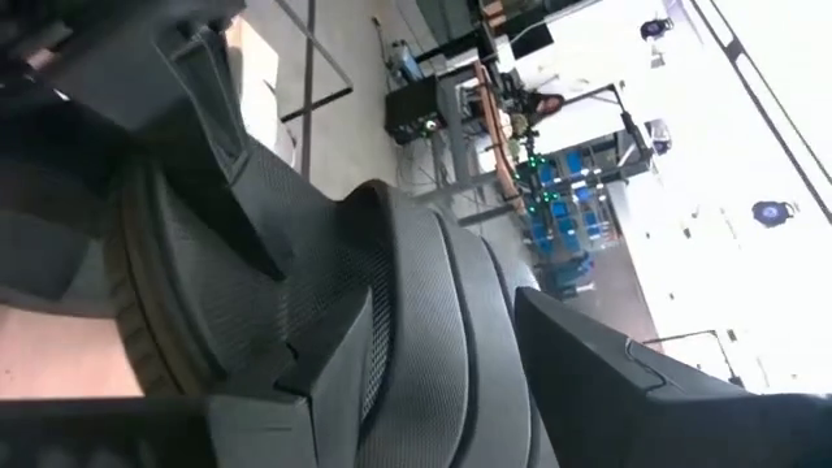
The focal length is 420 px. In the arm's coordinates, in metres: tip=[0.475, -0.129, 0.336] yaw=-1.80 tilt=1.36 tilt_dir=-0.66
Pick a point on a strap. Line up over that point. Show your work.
Strap: pixel (429, 299)
Where the gripper would land: (434, 308)
Error right in the image ≈ 0.000 m
Error up in the image ≈ 0.002 m
Image right, in the arm's axes = (cos(yaw), sin(yaw)) = (cos(-1.80), sin(-1.80)) = (-0.227, -0.974)
Image up, in the arm's axes = (-sin(yaw), cos(yaw)) = (0.974, -0.227)
Move = error right * image right + error up * image up = 0.000 * (-0.227, -0.974) + 0.002 * (0.974, -0.227) = (0.002, 0.000) m
New position = tip + move = (0.475, -0.129) + (0.002, 0.000) = (0.477, -0.129) m
Length of the move = sqrt(0.002^2 + 0.000^2) = 0.002 m
Already lined up (within 0.02 m)? 0.002 < 0.02, so yes
